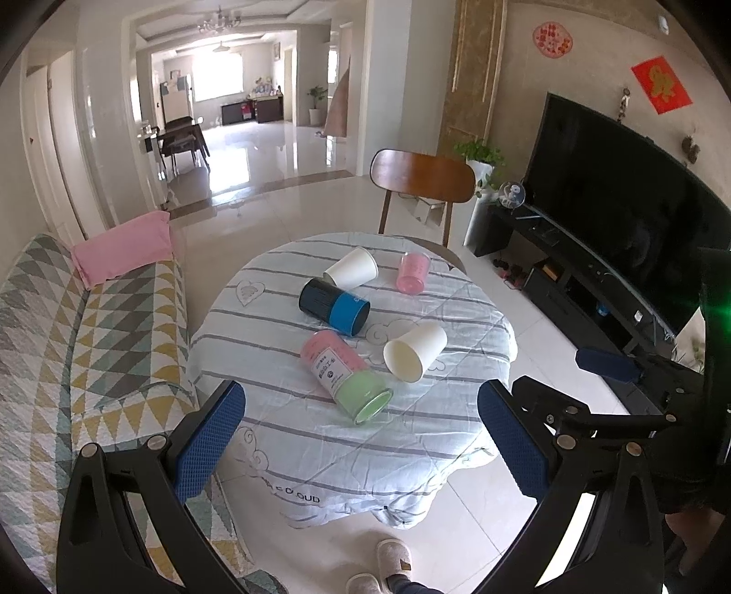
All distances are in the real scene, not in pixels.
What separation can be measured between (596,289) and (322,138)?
4.57 metres

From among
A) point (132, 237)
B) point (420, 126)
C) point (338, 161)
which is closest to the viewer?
point (132, 237)

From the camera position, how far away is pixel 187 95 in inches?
159.56

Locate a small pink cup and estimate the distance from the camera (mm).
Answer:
[414, 272], 521 mm

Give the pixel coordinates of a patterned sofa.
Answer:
[69, 366]

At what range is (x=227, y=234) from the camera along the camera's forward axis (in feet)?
6.67

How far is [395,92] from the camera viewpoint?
2.35 meters

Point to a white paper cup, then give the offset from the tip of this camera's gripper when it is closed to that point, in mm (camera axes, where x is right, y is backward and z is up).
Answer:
(416,351), offset (78, -243, -33)

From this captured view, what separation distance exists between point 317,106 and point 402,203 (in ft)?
13.38

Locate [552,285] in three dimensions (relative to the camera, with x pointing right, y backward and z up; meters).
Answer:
(1.155, -1.398, 0.093)

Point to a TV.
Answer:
(626,206)

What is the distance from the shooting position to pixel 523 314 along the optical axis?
1.51 meters

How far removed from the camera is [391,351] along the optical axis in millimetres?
409

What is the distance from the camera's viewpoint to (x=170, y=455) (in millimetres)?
60

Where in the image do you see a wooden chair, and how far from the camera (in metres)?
(423, 183), 1.065 metres

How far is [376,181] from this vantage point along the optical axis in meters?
1.12

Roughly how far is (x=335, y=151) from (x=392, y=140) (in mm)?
1164

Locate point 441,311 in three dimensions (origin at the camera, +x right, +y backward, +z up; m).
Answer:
(0.156, -0.522, -0.020)

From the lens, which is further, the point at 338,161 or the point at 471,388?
the point at 338,161

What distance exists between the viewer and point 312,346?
38.5 centimetres

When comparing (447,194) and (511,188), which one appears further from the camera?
(511,188)

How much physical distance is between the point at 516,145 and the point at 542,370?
1569 millimetres

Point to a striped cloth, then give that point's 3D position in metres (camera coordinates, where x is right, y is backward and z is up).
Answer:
[320, 457], at (-0.050, -0.323, -0.203)
